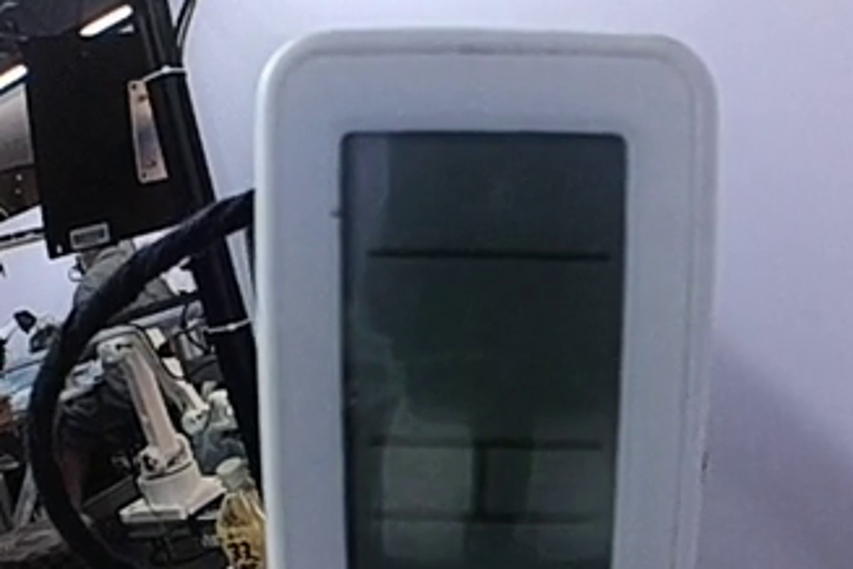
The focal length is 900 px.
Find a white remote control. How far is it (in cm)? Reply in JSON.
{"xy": [483, 217], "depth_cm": 6.9}
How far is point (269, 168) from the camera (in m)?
0.070
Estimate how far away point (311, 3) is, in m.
0.728
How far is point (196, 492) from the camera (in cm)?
141.6
